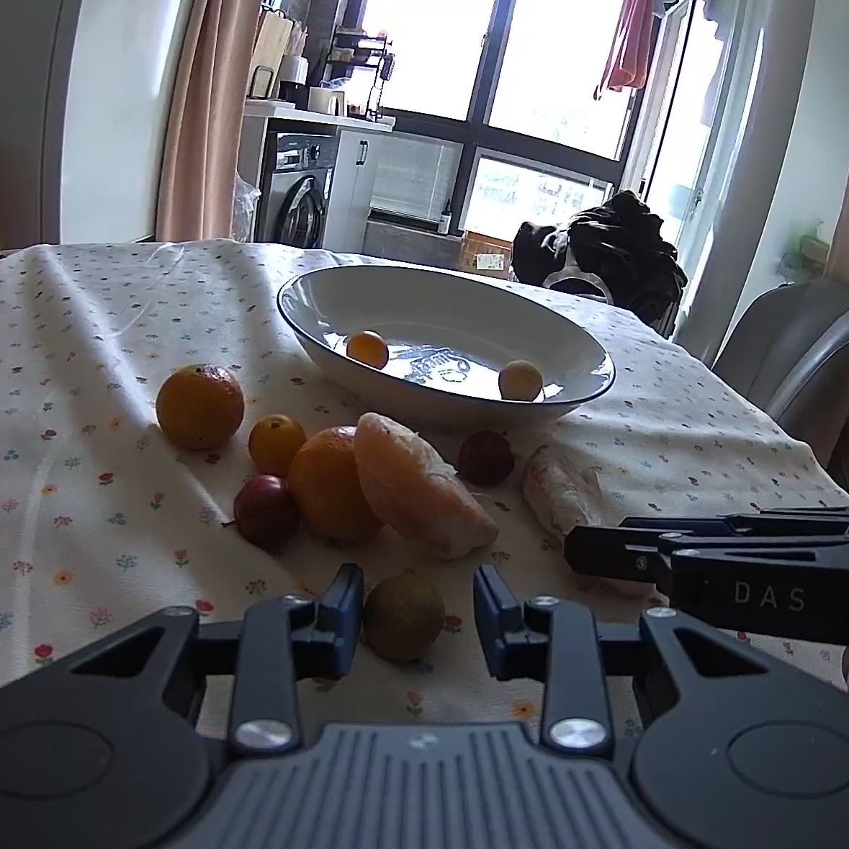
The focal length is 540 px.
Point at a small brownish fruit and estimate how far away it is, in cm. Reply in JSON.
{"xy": [403, 616], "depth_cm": 15.4}
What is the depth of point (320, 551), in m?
0.189
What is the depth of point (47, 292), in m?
0.315
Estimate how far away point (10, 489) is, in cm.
17.1
